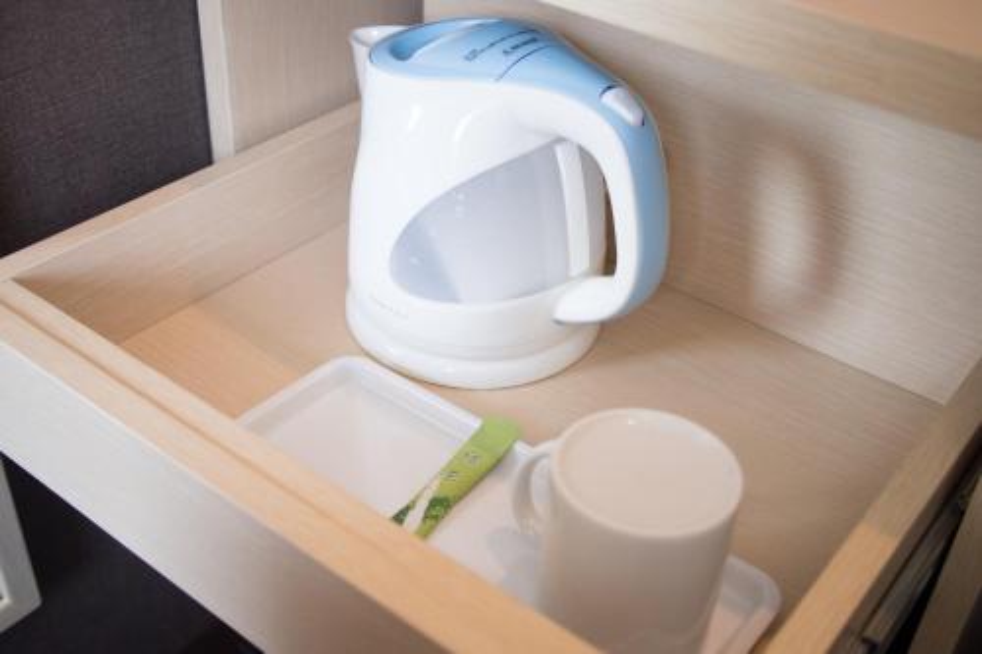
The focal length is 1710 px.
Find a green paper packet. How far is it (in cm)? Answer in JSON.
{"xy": [460, 474], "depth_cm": 92.0}
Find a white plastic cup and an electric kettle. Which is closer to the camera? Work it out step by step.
White plastic cup: pixel (633, 529), depth ≈ 74.7 cm
Electric kettle: pixel (495, 203), depth ≈ 95.2 cm
Depths: 74.7 < 95.2
Closer to the camera: white plastic cup
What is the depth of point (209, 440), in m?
0.82
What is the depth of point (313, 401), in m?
0.97
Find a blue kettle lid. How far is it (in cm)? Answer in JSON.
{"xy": [462, 48], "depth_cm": 94.1}
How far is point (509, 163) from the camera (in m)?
0.94
